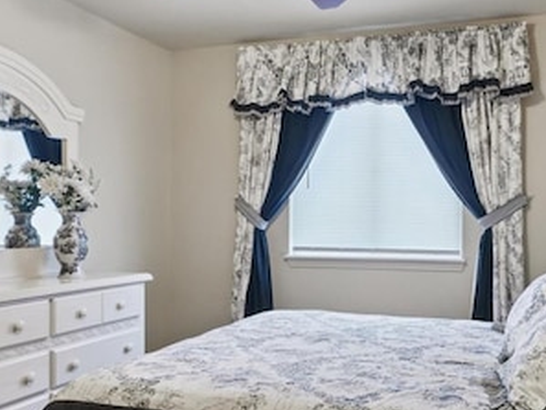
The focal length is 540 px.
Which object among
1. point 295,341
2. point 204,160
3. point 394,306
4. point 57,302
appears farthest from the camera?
point 204,160

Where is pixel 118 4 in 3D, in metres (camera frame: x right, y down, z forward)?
(-0.91, -1.21, 3.51)

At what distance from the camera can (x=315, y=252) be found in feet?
12.8

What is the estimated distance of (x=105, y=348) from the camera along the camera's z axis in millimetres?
3118

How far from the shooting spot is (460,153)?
3406 mm

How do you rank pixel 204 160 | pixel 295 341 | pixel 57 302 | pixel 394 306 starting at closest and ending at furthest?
pixel 295 341 → pixel 57 302 → pixel 394 306 → pixel 204 160

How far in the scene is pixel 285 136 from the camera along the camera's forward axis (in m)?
3.90

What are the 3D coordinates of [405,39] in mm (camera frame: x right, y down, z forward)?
(889, -1090, 3516)

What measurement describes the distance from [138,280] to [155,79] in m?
1.66

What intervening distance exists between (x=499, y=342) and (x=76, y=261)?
2.33 m

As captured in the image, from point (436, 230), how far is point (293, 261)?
106 centimetres

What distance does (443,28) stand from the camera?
3.51 meters

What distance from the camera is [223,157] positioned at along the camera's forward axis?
4.21 m

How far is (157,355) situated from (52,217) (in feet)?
5.09

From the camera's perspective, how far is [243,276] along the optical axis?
3960mm

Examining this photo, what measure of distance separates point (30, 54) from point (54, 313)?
1.50 meters

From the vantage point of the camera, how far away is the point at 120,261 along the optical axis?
12.8ft

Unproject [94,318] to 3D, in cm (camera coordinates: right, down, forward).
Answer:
(-93, 62, 306)

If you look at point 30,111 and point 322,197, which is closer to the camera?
point 30,111

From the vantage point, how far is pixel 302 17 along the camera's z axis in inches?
139

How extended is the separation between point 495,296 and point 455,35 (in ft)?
5.54

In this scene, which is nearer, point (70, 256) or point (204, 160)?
point (70, 256)

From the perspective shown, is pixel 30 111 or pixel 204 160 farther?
pixel 204 160
